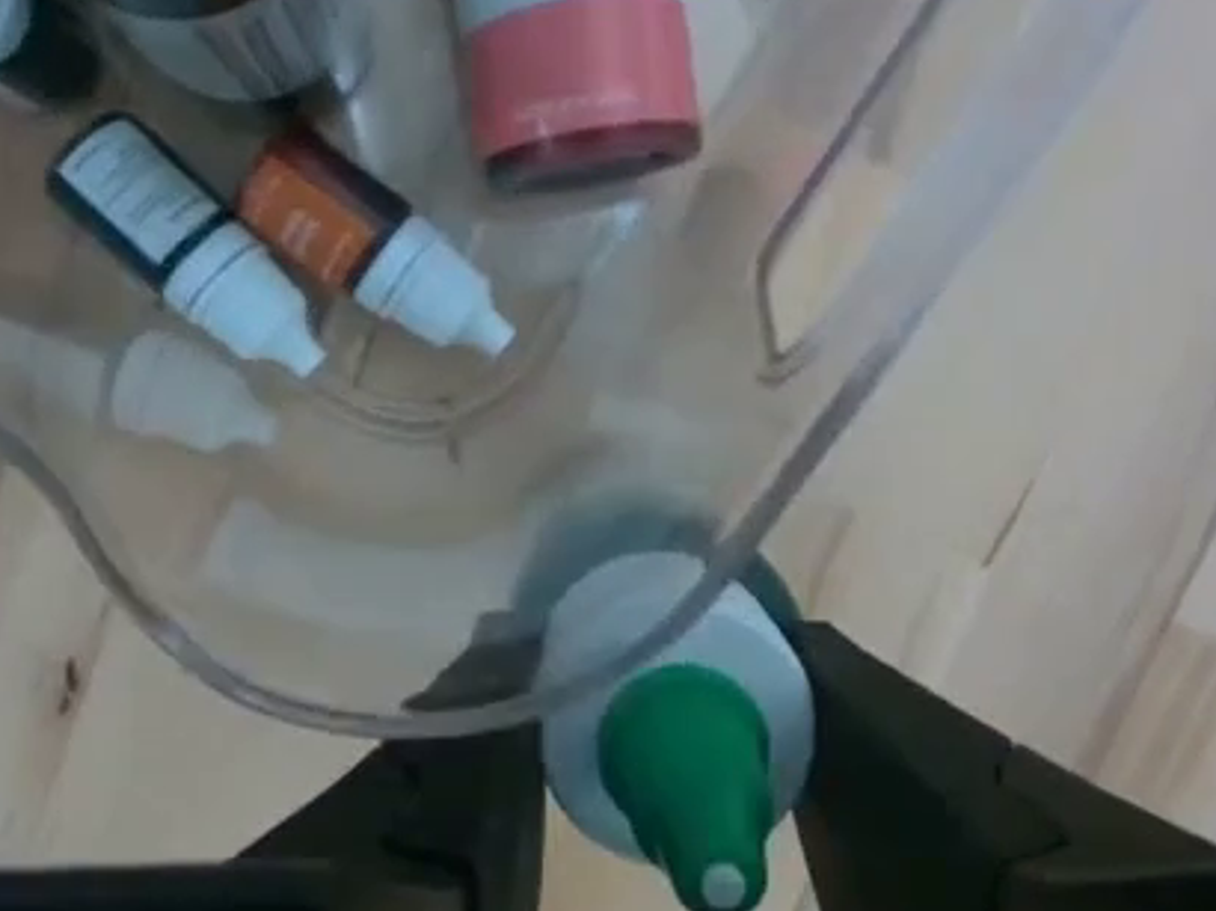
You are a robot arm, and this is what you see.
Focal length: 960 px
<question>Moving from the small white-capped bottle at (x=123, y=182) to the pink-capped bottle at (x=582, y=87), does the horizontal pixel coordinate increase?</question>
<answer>yes</answer>
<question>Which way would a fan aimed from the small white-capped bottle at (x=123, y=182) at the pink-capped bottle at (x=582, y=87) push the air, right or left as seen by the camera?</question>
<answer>right</answer>
